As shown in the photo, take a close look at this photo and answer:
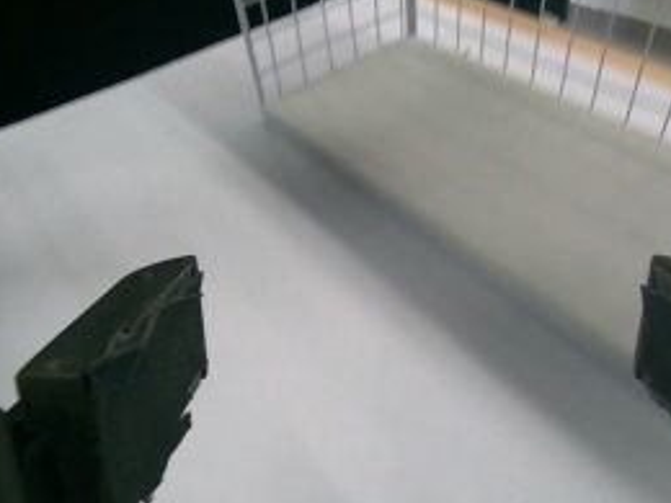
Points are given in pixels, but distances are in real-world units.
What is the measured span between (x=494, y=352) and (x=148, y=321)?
22.0cm

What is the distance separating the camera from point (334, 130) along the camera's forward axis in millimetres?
394

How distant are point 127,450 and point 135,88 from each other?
1.563 feet

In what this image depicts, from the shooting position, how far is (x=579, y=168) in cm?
33.5

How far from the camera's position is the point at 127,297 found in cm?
8.2

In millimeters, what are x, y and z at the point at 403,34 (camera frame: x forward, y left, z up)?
(487, -60, 189)

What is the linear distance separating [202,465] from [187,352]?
18.5cm

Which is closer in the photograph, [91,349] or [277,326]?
[91,349]

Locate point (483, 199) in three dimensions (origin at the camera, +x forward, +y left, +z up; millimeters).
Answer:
(326, -88, 30)

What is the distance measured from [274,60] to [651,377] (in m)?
0.448

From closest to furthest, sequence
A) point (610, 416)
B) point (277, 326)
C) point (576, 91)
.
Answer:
point (610, 416) < point (277, 326) < point (576, 91)

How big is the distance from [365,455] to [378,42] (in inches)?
14.20

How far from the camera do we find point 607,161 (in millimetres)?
337

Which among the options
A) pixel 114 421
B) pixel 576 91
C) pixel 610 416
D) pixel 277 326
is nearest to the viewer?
pixel 114 421

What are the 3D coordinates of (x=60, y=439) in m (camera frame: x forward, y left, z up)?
(0.066, 0.031, -0.022)

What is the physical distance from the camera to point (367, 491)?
232mm

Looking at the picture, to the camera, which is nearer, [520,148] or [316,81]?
[520,148]

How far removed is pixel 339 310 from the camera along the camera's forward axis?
0.984 feet

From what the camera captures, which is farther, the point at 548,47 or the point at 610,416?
the point at 548,47

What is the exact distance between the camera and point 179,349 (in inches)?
3.36

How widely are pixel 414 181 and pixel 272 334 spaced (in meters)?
0.130

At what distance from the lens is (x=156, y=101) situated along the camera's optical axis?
477 mm

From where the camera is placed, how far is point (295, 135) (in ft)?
1.325
